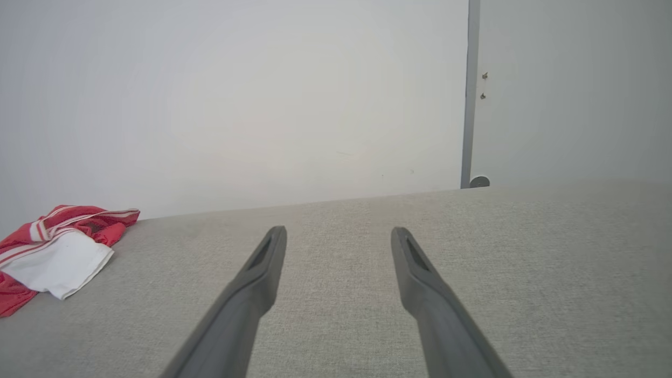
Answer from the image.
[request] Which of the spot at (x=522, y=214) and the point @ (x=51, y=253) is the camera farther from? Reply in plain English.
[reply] Of the two, the spot at (x=522, y=214) and the point @ (x=51, y=253), the farther is the point @ (x=51, y=253).
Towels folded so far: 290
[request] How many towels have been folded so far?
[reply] 290 towels
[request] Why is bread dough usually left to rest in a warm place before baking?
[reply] The warmth helps the yeast make gas, so the dough rises.
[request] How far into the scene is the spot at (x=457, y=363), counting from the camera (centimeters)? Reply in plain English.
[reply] The camera sees the spot at (x=457, y=363) at a depth of 6.2 cm.
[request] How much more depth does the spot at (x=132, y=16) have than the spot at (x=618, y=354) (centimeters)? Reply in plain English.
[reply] The range offset of the spot at (x=132, y=16) beyond the spot at (x=618, y=354) is 32.7 cm.
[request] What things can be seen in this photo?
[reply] Two gripper fingers, a red and white bundle of fabric, a grey-beige surface, and a pale wall or panel behind it.
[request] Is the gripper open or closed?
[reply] The gripper is open, with a clear gap between its two fingers.
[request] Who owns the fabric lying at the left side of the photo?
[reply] The photo doesn't show who owns it, so I can't tell.
